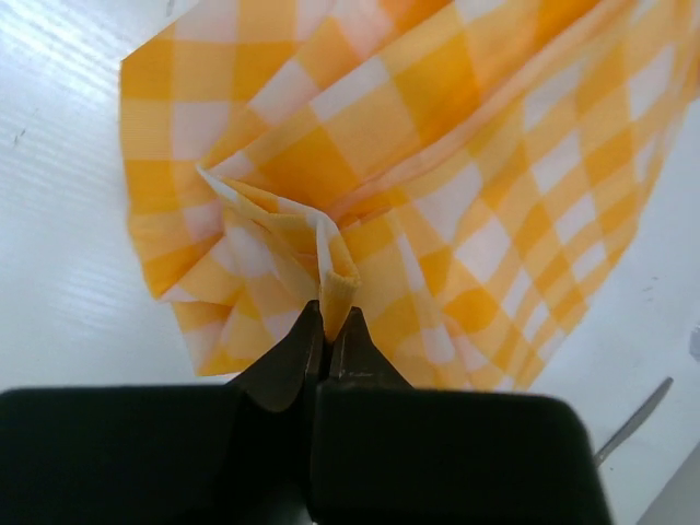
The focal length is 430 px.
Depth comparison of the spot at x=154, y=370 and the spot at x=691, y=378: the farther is the spot at x=691, y=378.
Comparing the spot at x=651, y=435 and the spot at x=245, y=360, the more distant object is the spot at x=651, y=435.
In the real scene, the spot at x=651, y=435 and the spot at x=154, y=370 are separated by 54.8 cm, point to point.
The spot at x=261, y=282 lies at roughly 19.7 cm from the camera.
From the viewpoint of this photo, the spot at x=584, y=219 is 28.2 cm away.
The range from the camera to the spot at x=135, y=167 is 19.4 cm.
